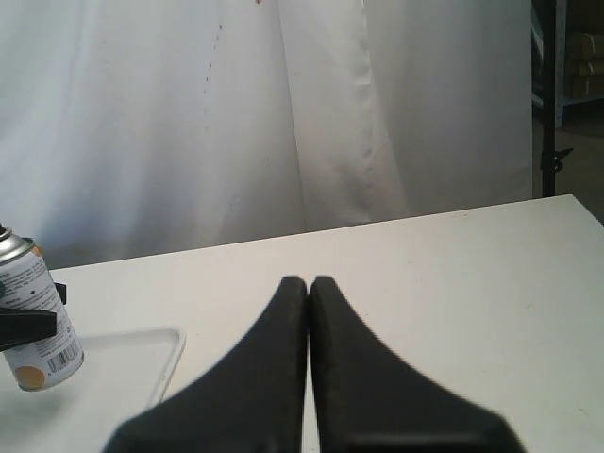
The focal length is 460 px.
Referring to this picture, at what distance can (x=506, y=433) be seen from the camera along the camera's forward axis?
5.3cm

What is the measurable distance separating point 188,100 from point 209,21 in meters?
0.130

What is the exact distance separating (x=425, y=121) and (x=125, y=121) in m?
0.511

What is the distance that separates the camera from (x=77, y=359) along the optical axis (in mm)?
436

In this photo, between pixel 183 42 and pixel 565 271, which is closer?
pixel 565 271

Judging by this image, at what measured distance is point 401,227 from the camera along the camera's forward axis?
0.670 meters

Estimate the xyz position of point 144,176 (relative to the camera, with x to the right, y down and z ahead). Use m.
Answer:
(-0.277, -0.055, 0.824)

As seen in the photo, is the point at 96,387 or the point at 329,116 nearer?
the point at 96,387

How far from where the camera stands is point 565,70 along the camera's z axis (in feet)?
10.147

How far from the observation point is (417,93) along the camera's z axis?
2.577ft

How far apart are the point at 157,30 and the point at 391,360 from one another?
30.43 inches

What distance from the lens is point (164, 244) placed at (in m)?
0.873

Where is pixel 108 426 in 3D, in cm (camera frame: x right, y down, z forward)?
(-18.0, 20.3, 43.6)

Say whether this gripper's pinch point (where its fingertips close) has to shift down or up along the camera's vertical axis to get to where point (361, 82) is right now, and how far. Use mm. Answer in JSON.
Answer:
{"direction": "up", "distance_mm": 237}

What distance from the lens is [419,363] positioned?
0.440 meters

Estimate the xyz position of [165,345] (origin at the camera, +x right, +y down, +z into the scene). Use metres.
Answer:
(-0.152, 0.156, 0.525)

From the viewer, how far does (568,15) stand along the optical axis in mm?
3142

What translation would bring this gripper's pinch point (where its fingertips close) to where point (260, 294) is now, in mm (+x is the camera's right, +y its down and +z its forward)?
(-54, 76, 462)

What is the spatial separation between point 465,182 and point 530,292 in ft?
1.257

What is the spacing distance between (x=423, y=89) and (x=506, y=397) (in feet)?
1.744

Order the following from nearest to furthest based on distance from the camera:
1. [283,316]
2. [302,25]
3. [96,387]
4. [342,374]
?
[342,374] < [283,316] < [96,387] < [302,25]

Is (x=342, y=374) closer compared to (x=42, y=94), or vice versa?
(x=342, y=374)

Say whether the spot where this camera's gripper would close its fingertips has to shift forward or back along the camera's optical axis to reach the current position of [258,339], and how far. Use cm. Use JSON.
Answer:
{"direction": "back", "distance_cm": 3.6}

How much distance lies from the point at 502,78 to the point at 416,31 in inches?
6.94

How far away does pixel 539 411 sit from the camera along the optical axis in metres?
0.374

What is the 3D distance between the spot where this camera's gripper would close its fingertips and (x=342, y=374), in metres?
0.049

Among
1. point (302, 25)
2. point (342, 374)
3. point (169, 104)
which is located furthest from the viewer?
point (169, 104)
